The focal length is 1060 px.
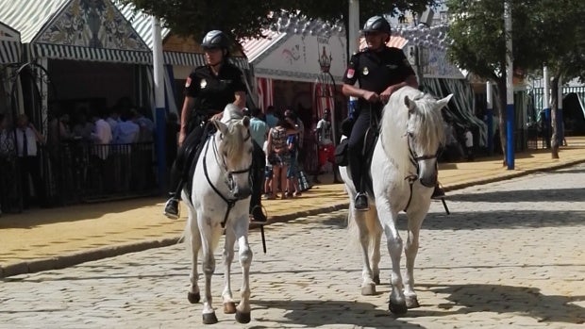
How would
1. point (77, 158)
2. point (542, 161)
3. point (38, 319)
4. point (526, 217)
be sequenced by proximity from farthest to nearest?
point (542, 161)
point (77, 158)
point (526, 217)
point (38, 319)

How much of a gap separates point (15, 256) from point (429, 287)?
5.97m

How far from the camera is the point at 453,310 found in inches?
357

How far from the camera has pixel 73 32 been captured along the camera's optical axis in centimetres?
2273

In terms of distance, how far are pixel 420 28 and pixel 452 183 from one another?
12910mm

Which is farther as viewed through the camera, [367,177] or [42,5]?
[42,5]

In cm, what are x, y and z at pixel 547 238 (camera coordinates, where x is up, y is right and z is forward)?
(-102, 348, 1442)

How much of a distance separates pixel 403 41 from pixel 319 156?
9.10 m

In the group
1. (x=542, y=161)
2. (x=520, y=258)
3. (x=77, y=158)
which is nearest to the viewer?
(x=520, y=258)

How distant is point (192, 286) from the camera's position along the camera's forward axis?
9859mm

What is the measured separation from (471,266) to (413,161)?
3310 millimetres

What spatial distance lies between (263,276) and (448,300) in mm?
2678

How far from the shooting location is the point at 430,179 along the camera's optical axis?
862 centimetres

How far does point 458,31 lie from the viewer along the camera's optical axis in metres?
31.7

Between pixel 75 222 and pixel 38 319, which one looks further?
pixel 75 222

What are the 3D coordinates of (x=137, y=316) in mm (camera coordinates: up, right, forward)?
(-1340, -1369, 9344)

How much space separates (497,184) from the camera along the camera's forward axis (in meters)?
26.9

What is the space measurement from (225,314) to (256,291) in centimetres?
145

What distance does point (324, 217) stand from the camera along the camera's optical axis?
19.3 meters

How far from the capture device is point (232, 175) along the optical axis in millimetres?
8602

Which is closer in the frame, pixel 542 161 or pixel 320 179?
pixel 320 179

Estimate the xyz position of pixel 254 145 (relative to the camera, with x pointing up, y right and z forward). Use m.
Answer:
(0.16, -0.33, 9.17)

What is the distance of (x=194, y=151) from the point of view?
967cm
